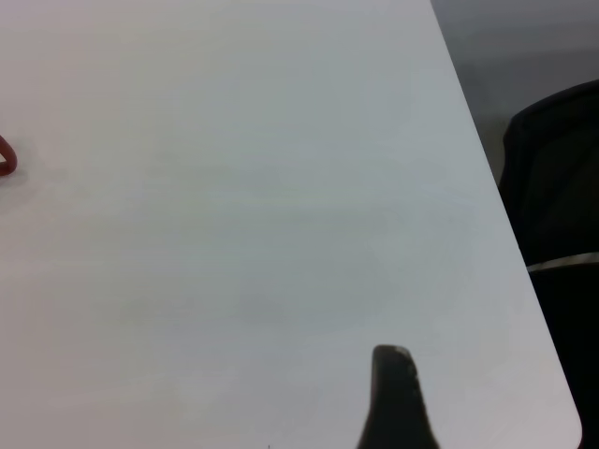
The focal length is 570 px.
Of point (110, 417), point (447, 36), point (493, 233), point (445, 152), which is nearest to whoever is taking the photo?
point (110, 417)

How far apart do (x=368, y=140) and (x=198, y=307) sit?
0.843 ft

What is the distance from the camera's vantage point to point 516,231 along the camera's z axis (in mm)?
730

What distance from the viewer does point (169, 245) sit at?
1.737 ft

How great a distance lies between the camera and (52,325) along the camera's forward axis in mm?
482

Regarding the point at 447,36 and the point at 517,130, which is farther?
the point at 447,36

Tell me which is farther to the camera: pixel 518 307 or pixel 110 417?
pixel 518 307

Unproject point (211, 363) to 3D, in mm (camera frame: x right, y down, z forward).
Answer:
(-68, 112, 474)

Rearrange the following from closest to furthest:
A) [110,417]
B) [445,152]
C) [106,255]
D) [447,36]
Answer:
[110,417]
[106,255]
[445,152]
[447,36]

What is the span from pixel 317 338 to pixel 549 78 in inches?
30.35

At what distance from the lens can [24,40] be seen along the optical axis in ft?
2.144

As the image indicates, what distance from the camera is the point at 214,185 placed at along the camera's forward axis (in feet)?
1.862

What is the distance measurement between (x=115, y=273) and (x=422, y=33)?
1.535 feet

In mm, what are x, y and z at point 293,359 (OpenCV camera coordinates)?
(-1, 110, 481)

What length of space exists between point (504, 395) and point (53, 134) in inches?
19.43

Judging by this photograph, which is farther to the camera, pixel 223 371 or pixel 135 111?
pixel 135 111

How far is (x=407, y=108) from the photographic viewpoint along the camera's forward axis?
639 millimetres

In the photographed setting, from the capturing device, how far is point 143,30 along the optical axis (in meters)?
0.676

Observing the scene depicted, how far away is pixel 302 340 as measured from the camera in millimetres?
490

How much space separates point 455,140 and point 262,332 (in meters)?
0.303

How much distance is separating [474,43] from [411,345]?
61.9 centimetres

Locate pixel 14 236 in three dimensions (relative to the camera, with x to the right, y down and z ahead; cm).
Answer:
(-25.4, 0.6, 52.3)

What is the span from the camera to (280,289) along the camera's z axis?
20.21 inches
